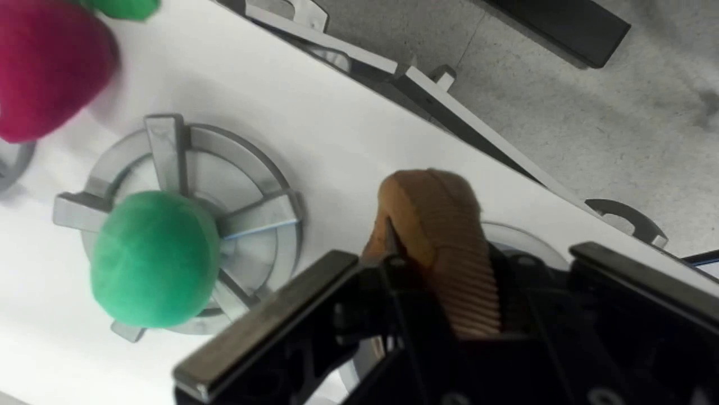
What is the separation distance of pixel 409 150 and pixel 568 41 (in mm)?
540

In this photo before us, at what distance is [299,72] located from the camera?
0.24 m

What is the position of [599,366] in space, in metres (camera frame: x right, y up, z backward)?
(0.044, -0.030, -0.076)

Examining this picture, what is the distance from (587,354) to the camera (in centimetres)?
8.0

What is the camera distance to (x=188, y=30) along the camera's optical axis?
0.773ft

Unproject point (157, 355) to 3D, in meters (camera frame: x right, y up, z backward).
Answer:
(-0.144, -0.107, -0.293)

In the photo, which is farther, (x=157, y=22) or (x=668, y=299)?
(x=157, y=22)

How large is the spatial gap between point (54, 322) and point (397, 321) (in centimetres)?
29.9

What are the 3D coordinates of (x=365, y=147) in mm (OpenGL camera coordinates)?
(3, 34, -251)

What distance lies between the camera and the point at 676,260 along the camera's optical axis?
26.7 centimetres

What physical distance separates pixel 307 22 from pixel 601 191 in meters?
0.62

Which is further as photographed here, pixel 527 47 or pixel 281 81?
pixel 527 47

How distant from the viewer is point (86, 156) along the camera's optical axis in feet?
0.84

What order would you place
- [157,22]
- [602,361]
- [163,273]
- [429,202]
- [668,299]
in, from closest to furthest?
[602,361], [668,299], [429,202], [163,273], [157,22]

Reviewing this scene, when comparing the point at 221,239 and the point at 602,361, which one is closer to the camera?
the point at 602,361

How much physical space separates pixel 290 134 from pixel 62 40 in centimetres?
12.1

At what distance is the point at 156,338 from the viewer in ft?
0.95

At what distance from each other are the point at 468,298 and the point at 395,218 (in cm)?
4.6

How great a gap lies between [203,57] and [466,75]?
540mm

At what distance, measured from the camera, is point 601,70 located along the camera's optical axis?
2.234 feet

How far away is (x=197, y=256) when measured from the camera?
205 millimetres

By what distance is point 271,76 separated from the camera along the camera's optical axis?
0.24 m

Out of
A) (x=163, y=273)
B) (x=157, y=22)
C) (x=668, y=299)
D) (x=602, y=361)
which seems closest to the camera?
(x=602, y=361)
